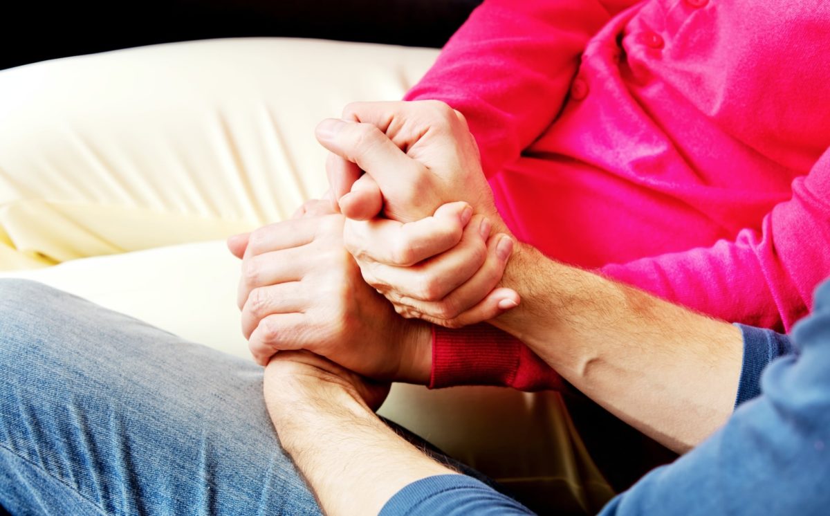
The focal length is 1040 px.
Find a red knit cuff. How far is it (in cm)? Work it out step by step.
Location: (487, 360)
Opposite edges: (432, 348), (560, 378)
Span in pixels = sqrt((560 - 432)^2 + (378 - 348)^2) = 131 px
Real span ≈ 8.0 cm
Depth = focal length * real span / span in pixels = 1040 * 8.0 / 131 = 63.5 cm
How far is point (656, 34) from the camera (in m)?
0.711
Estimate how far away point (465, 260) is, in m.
0.566
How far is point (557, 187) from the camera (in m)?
0.715
